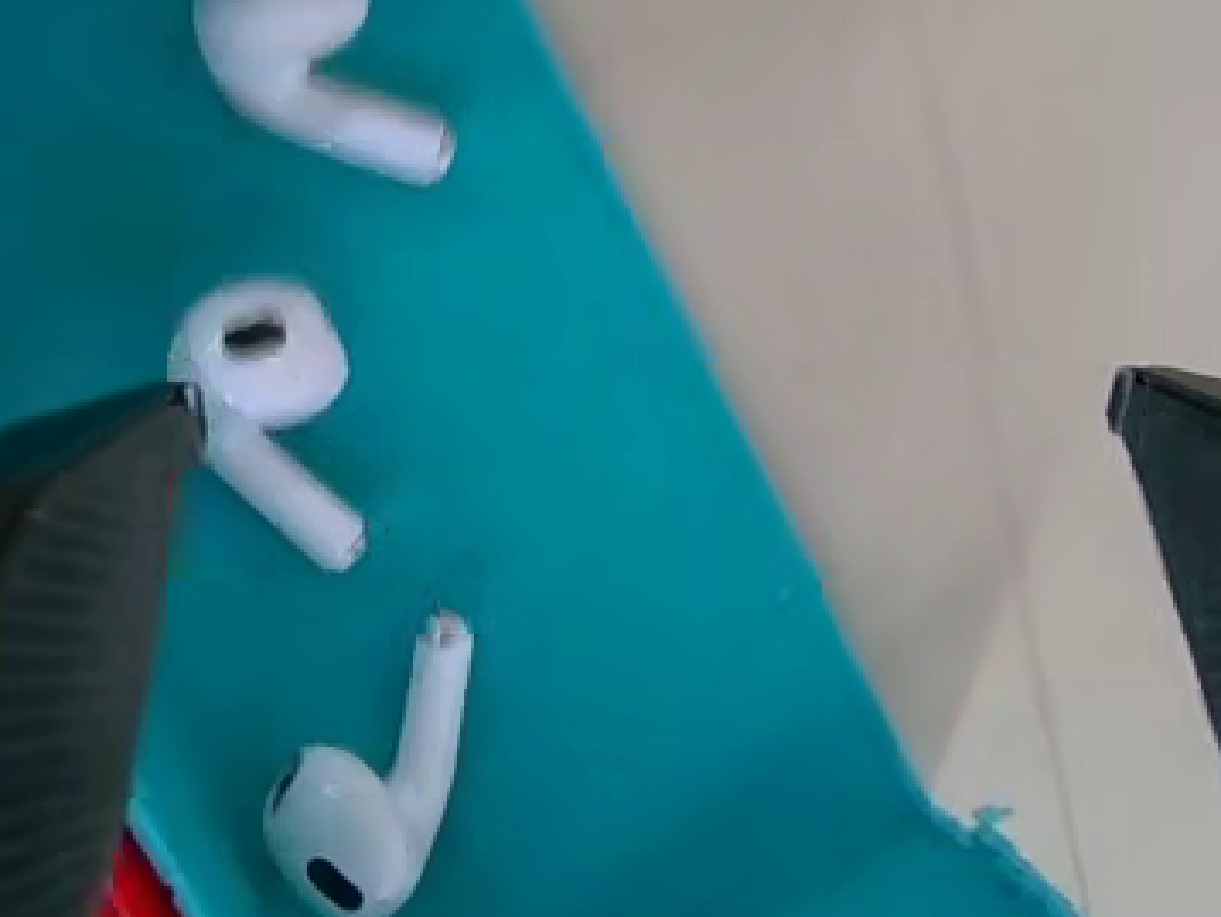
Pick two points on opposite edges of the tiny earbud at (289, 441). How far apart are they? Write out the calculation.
True size ≈ 3.9 cm
Edge pixels: (226, 284), (340, 569)
Size in the image = √((340 - 226)² + (569 - 284)²) = 307 px
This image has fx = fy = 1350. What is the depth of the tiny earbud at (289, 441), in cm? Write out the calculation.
Distance from the camera = focal length · true size / size in the image = 1350 · 3.9 / 307 = 17.1 cm
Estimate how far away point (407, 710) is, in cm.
17.5
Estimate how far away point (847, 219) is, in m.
0.20
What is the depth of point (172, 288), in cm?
16.9
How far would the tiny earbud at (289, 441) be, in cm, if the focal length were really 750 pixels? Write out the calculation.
Distance from the camera = focal length · true size / size in the image = 750 · 3.9 / 307 = 9.5 cm
